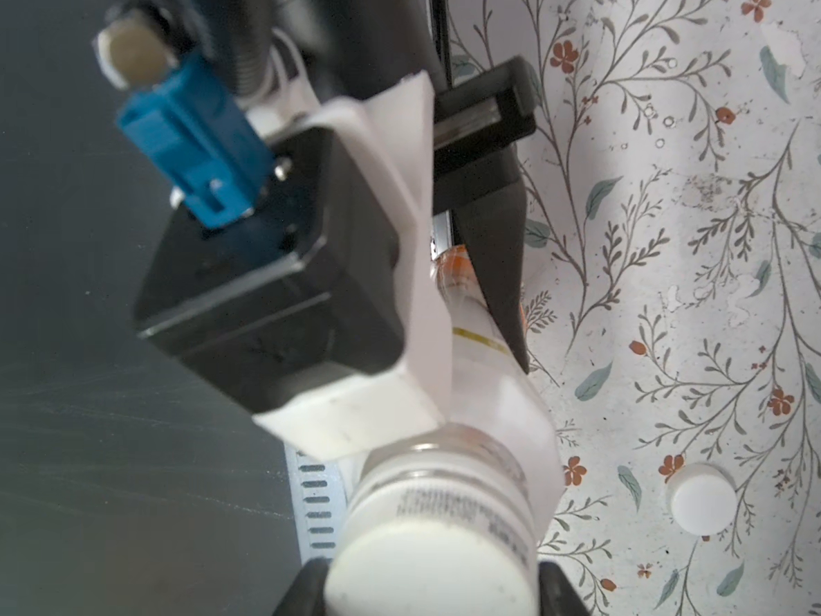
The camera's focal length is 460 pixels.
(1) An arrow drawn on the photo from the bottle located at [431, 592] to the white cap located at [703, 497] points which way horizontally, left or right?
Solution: right
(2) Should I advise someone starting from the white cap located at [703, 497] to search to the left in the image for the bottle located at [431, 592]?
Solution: yes
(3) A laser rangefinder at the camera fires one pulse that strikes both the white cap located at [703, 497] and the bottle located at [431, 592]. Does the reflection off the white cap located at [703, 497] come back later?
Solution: yes
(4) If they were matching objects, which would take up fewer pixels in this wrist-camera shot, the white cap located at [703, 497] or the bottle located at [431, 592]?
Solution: the white cap
